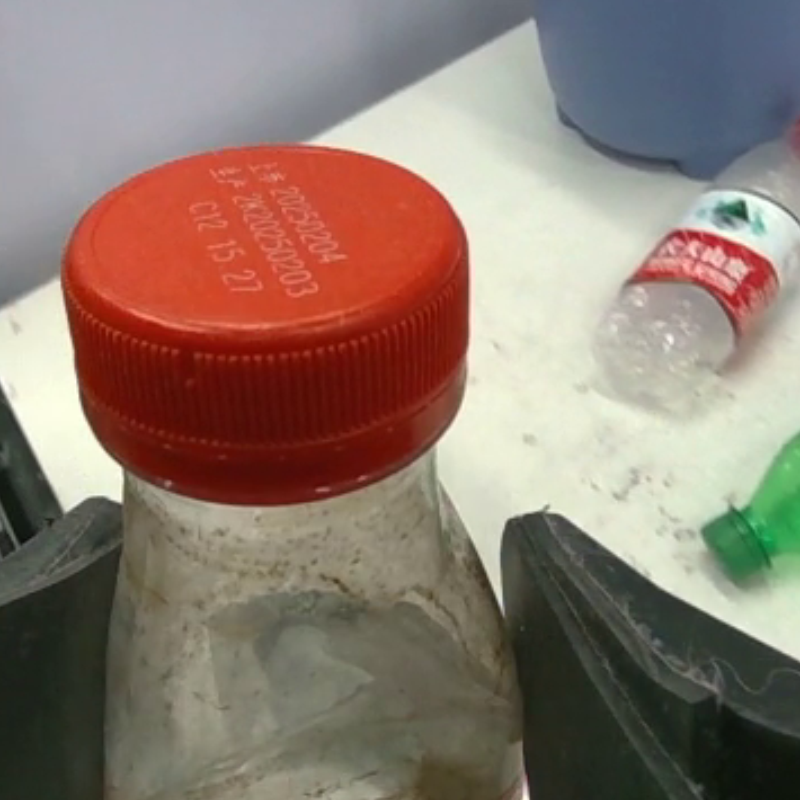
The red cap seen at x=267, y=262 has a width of 3.5 centimeters.
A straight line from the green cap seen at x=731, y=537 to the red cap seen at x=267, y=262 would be 40.6 centimeters long.
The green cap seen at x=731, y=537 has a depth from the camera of 44.1 centimeters.
